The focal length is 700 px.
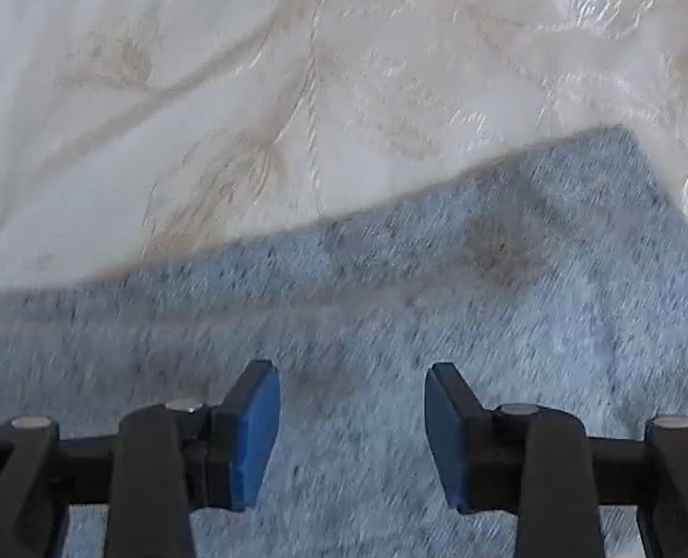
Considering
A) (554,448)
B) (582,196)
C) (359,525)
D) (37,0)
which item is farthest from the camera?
(37,0)

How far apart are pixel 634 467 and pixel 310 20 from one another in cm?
21.1

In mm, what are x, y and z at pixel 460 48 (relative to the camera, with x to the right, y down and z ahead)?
(42, -84, 246)

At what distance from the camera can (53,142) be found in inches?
9.12

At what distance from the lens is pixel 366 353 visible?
20.1cm

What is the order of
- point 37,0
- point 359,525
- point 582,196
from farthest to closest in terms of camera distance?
point 37,0, point 582,196, point 359,525

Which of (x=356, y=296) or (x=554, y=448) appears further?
(x=356, y=296)

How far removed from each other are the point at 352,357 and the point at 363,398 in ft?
0.04

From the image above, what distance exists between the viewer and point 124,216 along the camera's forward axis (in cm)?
22.0

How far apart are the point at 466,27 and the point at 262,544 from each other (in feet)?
0.63

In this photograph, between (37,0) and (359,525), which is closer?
(359,525)

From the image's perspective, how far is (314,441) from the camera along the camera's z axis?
0.19m

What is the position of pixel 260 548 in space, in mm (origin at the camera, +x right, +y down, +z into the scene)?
(-23, 73, 181)

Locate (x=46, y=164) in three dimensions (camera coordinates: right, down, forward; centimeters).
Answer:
(-10.4, -3.8, 22.8)

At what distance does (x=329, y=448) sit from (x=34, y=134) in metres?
0.15

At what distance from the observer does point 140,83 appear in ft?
0.79

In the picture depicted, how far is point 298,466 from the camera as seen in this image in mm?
190

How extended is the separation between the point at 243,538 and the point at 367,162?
0.12m

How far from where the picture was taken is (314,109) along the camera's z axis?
0.24 metres

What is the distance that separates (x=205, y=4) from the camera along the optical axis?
0.26 m

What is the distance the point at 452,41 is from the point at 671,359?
5.41 inches

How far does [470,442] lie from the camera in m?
0.10

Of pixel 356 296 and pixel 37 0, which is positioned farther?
pixel 37 0
